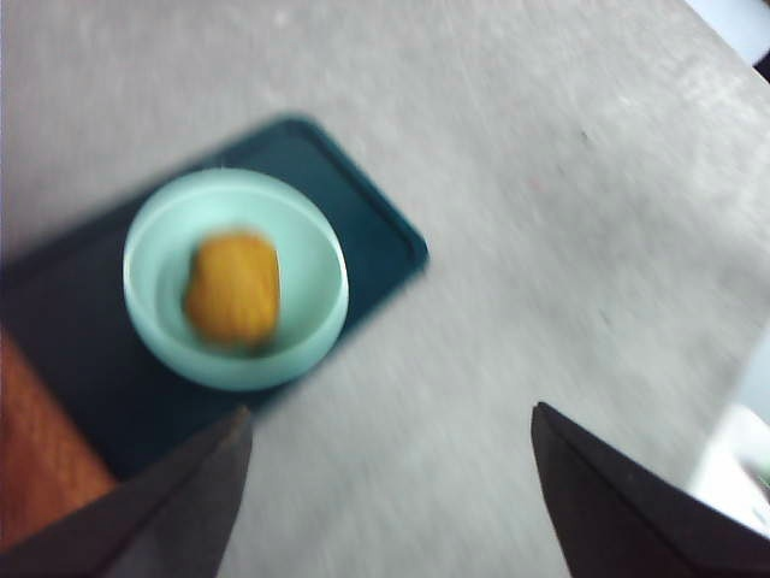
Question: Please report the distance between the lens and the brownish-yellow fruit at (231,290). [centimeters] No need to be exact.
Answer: That's 32 cm.

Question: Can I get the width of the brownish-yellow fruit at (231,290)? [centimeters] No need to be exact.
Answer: Approximately 5 cm.

